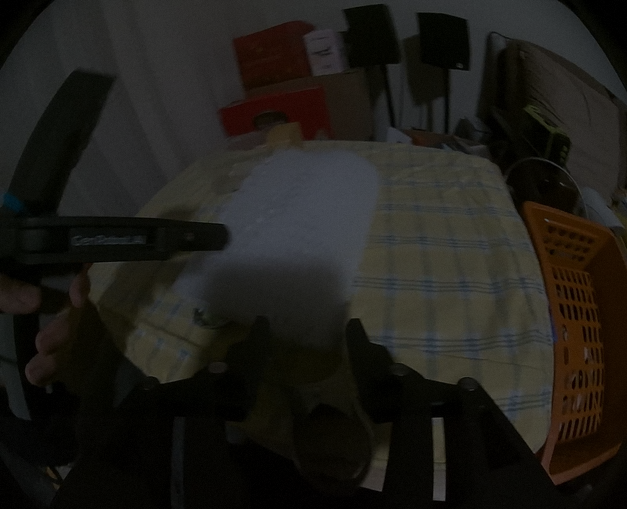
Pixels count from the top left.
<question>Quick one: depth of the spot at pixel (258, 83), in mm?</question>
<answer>606 mm</answer>
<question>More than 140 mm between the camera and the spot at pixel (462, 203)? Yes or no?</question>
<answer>yes</answer>
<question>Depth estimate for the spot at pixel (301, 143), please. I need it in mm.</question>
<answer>299 mm</answer>
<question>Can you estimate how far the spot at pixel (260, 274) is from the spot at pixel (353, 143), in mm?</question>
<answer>290 mm</answer>
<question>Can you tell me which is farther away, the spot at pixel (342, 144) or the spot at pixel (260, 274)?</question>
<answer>the spot at pixel (342, 144)</answer>
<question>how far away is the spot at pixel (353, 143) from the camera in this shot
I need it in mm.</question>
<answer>346 mm</answer>
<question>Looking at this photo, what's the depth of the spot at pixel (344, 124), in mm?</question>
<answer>655 mm</answer>
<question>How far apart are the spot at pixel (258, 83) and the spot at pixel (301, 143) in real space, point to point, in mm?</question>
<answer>530 mm</answer>
